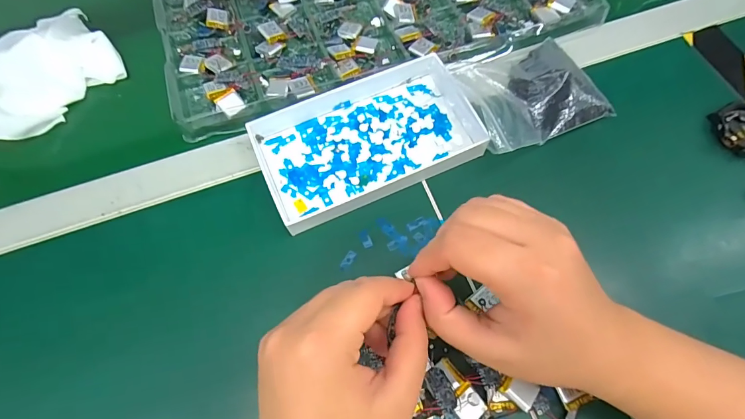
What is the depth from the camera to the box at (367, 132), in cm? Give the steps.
Edges: (265, 183), (467, 99)
Real span across the line of sight ≈ 18.2 cm
Span in pixels = sqrt((467 - 265)^2 + (183 - 99)^2) = 219 px
Focal length ≈ 400 px
Distance from the camera = focal length * real span / span in pixels = 400 * 18.2 / 219 = 33.2 cm
